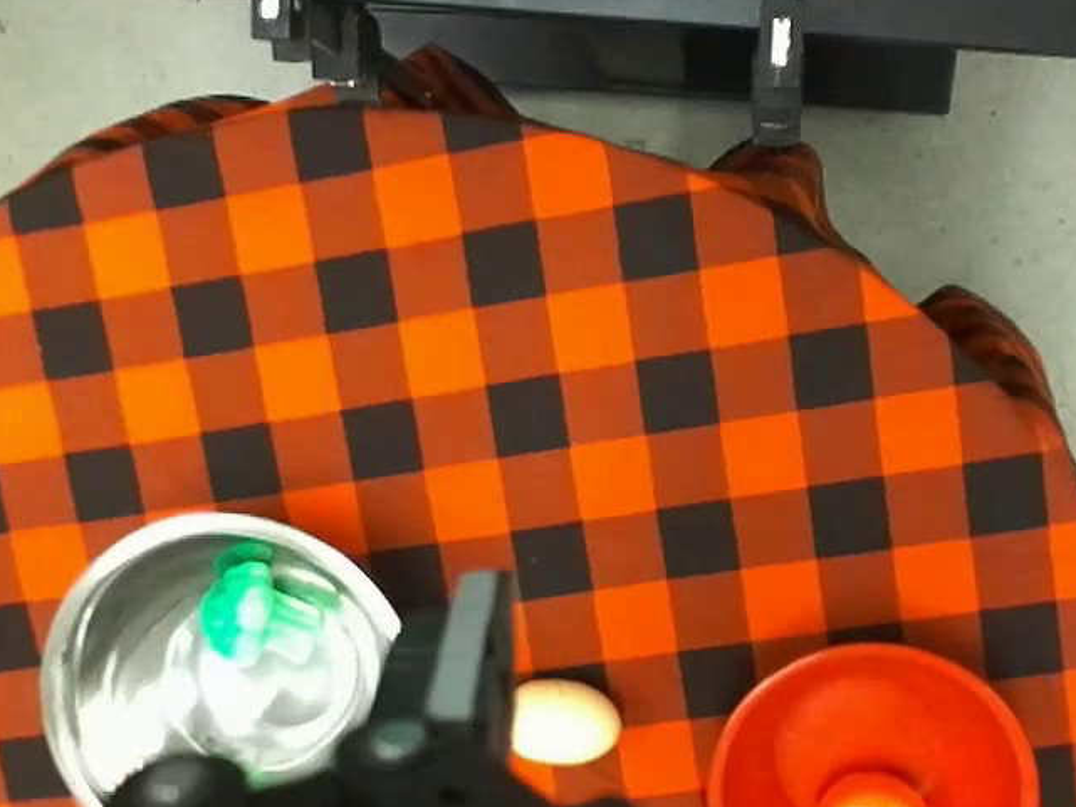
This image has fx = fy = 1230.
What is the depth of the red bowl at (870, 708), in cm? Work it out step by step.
Actual size ≈ 16.3 cm
Edges: (707, 786), (1031, 761)
Apparent size = √((1031 − 707)² + (786 − 761)²) = 325 px
Distance from the camera = focal length × actual size / apparent size = 1230 × 16.3 / 325 = 61.7 cm
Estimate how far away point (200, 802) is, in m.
0.105
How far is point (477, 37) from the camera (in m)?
1.262
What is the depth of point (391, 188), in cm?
64.6
